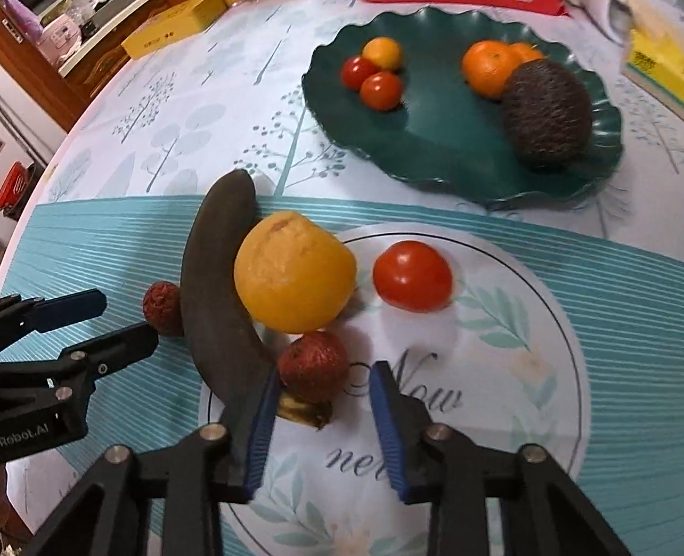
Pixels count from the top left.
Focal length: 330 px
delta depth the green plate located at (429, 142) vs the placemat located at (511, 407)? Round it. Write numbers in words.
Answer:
six centimetres
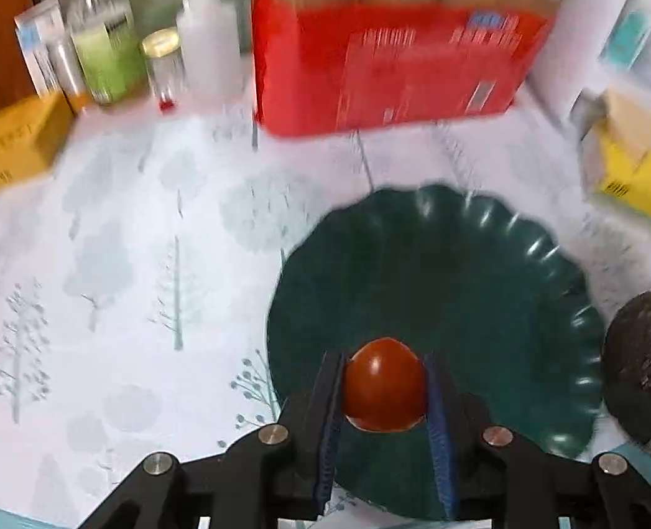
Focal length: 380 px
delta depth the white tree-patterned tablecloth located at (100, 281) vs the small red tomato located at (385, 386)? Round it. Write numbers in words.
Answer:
seventeen centimetres
